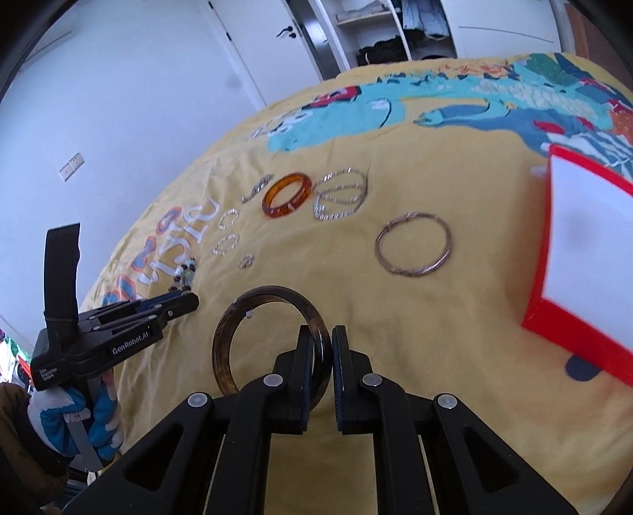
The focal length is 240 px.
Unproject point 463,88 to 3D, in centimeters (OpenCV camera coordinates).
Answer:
(33.2, -42.8, 37.9)

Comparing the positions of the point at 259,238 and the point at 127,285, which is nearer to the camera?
the point at 259,238

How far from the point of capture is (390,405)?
6.6 centimetres

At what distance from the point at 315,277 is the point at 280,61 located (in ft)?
6.700

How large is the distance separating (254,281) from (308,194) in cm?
13.3

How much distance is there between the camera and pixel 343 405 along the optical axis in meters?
0.071

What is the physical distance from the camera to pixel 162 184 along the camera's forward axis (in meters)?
1.339

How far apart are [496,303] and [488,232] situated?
0.067 m

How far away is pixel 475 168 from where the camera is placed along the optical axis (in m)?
0.214

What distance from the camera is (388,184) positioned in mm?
252

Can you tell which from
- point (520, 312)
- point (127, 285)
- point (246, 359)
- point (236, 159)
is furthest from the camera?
point (236, 159)

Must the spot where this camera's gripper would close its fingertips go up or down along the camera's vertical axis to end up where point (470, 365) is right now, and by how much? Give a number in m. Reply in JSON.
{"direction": "down", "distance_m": 0.021}

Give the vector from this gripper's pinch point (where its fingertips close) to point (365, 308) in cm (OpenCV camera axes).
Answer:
(3.1, -0.9, 4.6)

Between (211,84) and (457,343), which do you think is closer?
(457,343)

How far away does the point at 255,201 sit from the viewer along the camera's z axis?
0.348 meters

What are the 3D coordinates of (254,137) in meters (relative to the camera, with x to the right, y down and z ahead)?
(-0.192, -0.374, 0.597)

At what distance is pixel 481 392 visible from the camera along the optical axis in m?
0.107

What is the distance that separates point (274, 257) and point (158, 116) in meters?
1.805

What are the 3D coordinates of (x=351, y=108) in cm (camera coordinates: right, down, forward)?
(6.7, -37.9, 47.8)

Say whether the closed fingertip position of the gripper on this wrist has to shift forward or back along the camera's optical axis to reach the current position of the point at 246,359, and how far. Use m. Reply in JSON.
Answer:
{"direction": "forward", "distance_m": 0.052}

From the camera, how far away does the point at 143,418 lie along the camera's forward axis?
168mm

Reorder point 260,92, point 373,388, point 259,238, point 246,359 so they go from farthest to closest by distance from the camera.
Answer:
point 260,92 → point 259,238 → point 246,359 → point 373,388

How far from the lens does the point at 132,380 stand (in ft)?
0.670

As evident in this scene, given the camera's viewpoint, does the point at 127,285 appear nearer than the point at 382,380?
No

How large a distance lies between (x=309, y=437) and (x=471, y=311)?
134 millimetres

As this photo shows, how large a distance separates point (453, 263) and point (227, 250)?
25.4 cm

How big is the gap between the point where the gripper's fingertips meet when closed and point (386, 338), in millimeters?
50
